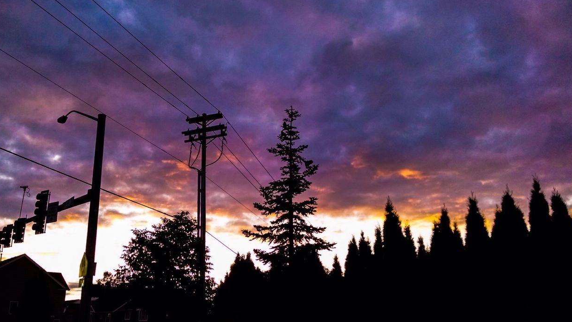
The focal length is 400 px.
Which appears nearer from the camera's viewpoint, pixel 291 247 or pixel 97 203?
pixel 97 203

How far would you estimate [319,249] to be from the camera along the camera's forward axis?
34300 millimetres

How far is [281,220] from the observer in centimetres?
3462

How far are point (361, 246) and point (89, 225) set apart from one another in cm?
4324

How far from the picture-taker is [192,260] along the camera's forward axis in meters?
21.9

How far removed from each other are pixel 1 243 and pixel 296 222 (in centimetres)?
2188

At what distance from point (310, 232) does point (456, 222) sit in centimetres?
1822

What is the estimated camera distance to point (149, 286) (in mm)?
21089

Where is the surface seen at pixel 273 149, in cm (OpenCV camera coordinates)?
(-113, -104, 3690)

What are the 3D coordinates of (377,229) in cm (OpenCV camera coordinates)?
(1120, 836, 4832)

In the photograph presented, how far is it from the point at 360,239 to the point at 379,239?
734cm

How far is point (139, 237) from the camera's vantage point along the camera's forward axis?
73.1 feet

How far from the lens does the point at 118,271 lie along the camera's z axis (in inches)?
866

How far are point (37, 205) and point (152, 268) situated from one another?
7204 mm

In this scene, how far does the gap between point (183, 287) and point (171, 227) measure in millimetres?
3408

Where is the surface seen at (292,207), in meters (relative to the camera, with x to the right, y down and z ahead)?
(0.62, 4.06, 34.87)

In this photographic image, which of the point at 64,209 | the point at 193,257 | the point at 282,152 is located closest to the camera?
the point at 64,209

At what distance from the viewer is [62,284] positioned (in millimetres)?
49105

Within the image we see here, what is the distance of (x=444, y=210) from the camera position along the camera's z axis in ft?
116

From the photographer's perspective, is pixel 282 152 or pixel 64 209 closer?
pixel 64 209

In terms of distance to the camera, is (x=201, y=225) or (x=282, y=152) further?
(x=282, y=152)

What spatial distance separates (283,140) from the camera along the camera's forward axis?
123 ft

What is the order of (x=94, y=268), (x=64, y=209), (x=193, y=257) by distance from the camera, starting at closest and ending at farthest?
(x=94, y=268)
(x=64, y=209)
(x=193, y=257)
